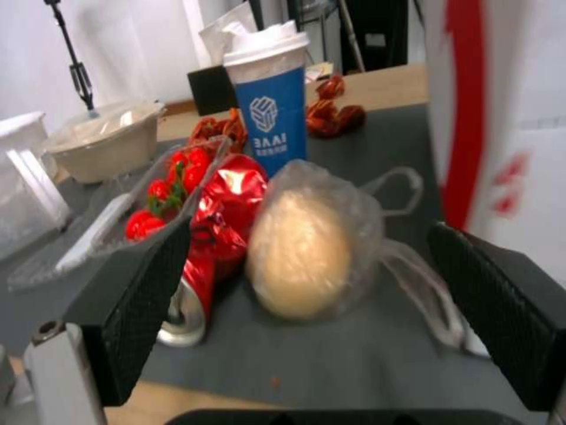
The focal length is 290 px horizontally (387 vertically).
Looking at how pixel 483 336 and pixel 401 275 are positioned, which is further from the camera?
pixel 401 275

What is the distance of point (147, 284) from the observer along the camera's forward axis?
3.36 inches

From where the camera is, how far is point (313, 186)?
20.9 centimetres

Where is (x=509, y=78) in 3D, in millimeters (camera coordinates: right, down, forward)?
(82, -37, 102)

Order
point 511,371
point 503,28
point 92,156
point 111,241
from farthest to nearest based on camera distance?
point 92,156 → point 111,241 → point 503,28 → point 511,371

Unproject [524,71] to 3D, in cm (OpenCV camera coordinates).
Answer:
(8.5, -3.8, 9.9)

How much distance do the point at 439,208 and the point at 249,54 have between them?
202mm

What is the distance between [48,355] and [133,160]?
46.8 cm

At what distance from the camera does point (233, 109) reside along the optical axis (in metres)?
0.51

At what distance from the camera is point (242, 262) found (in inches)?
9.74

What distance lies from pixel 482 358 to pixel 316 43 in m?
1.74

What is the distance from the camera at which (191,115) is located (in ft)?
2.40

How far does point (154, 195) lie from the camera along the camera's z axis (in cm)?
34.3

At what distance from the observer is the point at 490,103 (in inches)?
4.58

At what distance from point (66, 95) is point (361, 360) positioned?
1103mm

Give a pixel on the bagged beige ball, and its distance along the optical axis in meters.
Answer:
[300, 254], 0.183 meters

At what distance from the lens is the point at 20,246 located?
0.34 m

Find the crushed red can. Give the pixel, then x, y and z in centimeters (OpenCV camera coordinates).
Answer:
[221, 212], at (-5.0, -0.1, 23.0)

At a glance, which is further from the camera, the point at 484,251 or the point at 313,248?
the point at 313,248
